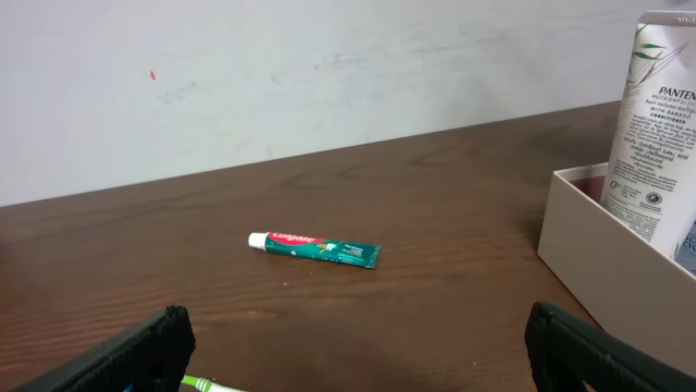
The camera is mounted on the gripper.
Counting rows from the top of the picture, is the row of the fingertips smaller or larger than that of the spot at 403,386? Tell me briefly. The row number is smaller for the fingertips.
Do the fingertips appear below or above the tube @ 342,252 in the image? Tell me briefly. The fingertips appear below the tube @ 342,252 in the image.
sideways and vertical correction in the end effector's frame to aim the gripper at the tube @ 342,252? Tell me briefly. Move 0.4 in to the left and 5.5 in down.
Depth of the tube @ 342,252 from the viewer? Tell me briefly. Roughly 14.4 in from the viewpoint.
